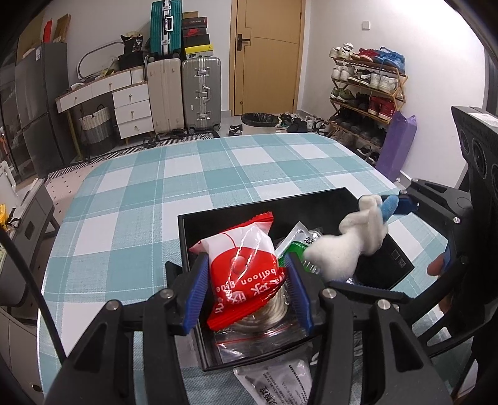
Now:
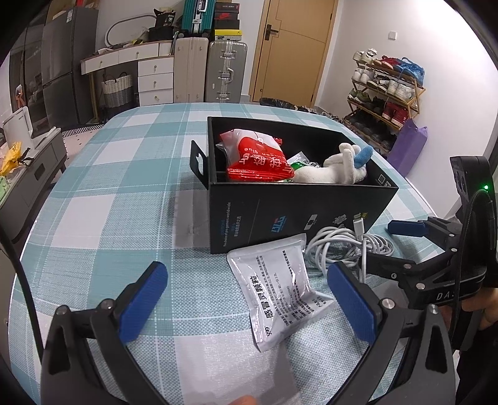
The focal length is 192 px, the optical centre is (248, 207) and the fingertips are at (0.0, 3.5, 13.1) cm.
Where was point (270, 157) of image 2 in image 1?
[254, 285]
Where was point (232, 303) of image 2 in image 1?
out of view
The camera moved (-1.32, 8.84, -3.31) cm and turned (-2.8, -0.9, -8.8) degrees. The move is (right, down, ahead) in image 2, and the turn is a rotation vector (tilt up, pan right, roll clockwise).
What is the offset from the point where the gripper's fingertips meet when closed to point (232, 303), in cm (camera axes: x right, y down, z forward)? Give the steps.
In image 1: out of view, so can't triangulate
Estimated depth ≈ 13.1 cm
Right of the camera ≈ -1.2 cm
Down from the camera ≈ 7.2 cm
Offset = (right, down, depth) - fingertips = (-1.2, 7.2, 13.1) - (0.0, 3.5, 13.1) = (-1.2, 3.7, 0.0) cm
Would closing now pinch that exact spot? no
